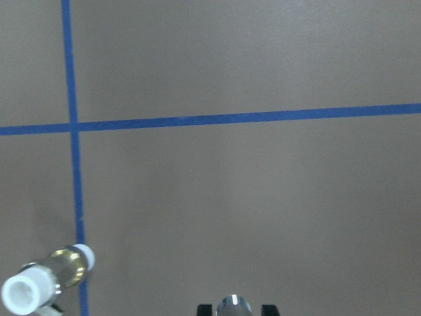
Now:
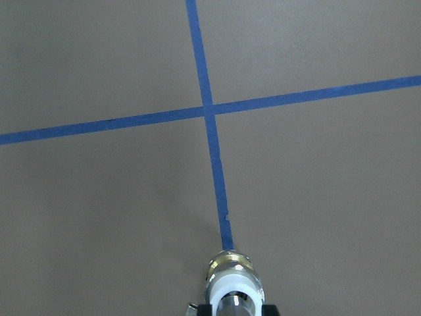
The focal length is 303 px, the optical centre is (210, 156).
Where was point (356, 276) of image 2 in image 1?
[180, 278]
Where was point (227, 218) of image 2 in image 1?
[81, 219]
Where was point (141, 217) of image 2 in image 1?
[16, 210]
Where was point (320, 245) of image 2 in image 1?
[153, 249]
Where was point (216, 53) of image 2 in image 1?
[83, 77]
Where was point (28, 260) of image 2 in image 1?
out of view
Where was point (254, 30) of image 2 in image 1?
[117, 58]
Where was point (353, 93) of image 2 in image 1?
[196, 122]
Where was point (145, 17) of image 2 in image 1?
[29, 41]
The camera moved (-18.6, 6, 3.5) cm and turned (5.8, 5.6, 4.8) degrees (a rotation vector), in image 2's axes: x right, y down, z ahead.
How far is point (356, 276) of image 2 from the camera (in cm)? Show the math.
Same point in image 1: (180, 278)
Lens distortion: small
Without the rotation = (180, 278) rotated by (-5.8, -5.6, -4.8) degrees = (160, 321)
Parallax in x = 160 - 356 = -196 px
Pixels from centre = 160 - 210 = -50 px
Depth = (focal length * move right - pixels from centre * move ahead) / parallax = (303 * (-18.6) - (-50) * 3.5) / (-196) = (-5635.8 - (-175)) / (-196) = -5460.8 / (-196) = 27.9 cm
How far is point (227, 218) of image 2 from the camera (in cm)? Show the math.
Same point in image 1: (81, 219)
Lens distortion: small
Without the rotation = (81, 219) rotated by (-5.8, -5.6, -4.8) degrees = (48, 269)
Parallax in x = 48 - 227 = -179 px
Pixels from centre = 48 - 210 = -162 px
Depth = (focal length * move right - pixels from centre * move ahead) / parallax = (303 * (-18.6) - (-162) * 3.5) / (-179) = (-5635.8 - (-567)) / (-179) = -5068.8 / (-179) = 28.3 cm
